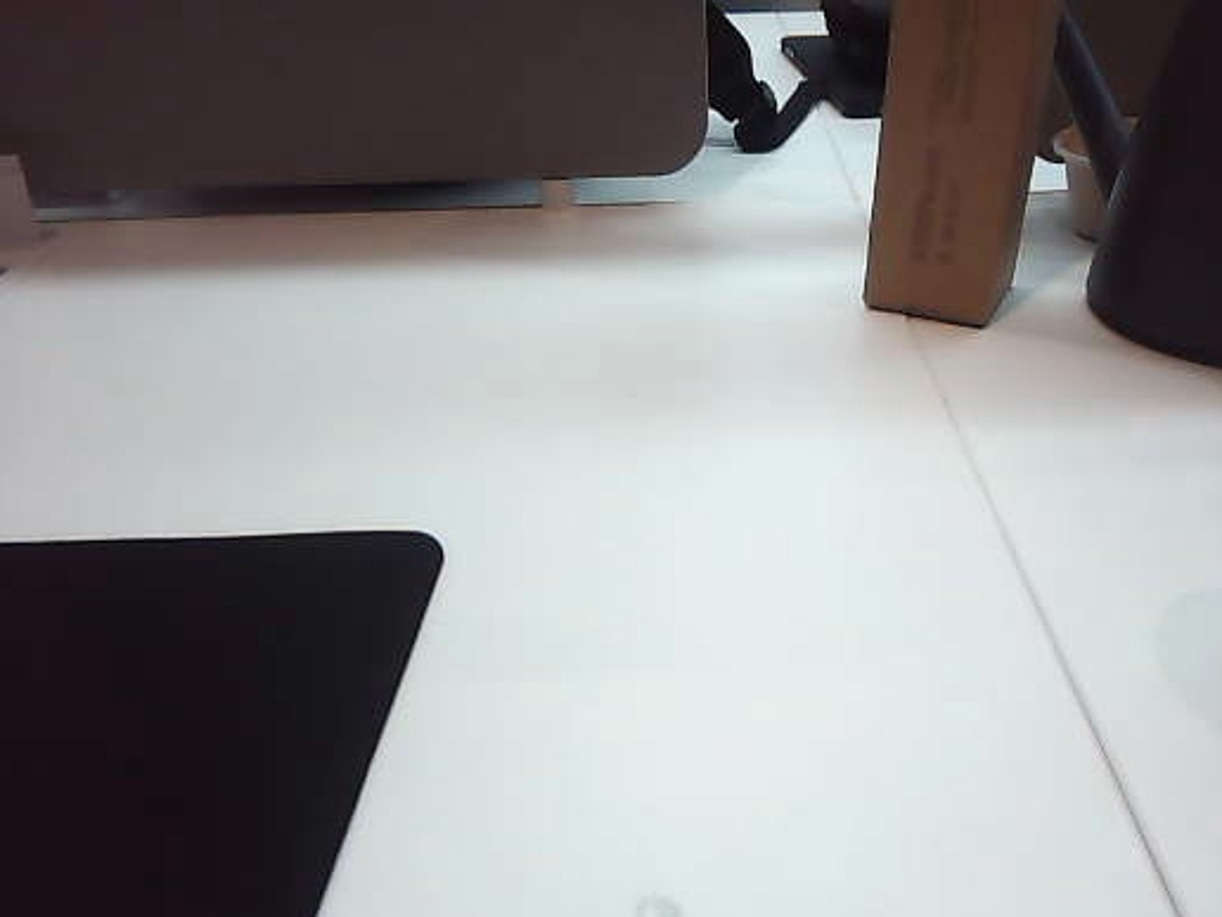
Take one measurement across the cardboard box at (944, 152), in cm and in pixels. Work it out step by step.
True span: about 7.2 cm
Edge pixels: (881, 143), (1031, 165)
Apparent span = sqrt((1031 - 881)^2 + (165 - 143)^2) = 152 px
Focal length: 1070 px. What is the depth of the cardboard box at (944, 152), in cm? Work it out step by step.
Depth = focal length * true span / apparent span = 1070 * 7.2 / 152 = 50.7 cm
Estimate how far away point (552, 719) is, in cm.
31.8
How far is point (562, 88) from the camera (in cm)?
66.7
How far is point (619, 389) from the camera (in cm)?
50.0
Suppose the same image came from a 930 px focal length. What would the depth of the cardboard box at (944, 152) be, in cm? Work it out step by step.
Depth = focal length * true span / apparent span = 930 * 7.2 / 152 = 44.1 cm
